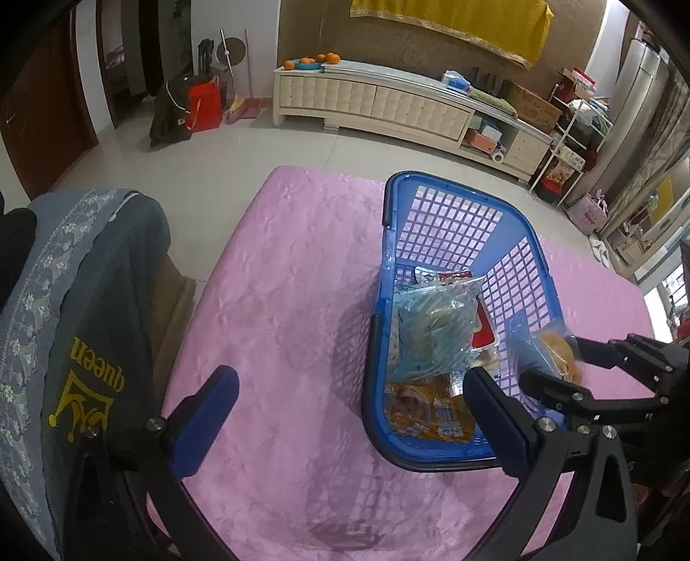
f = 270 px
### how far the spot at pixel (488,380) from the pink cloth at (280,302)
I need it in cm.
24cm.

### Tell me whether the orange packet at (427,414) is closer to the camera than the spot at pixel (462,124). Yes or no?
Yes.

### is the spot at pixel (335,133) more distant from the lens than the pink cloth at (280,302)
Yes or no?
Yes.

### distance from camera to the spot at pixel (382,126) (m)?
1.29m.

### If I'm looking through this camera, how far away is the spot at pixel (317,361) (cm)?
26cm.

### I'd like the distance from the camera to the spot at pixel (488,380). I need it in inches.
3in.

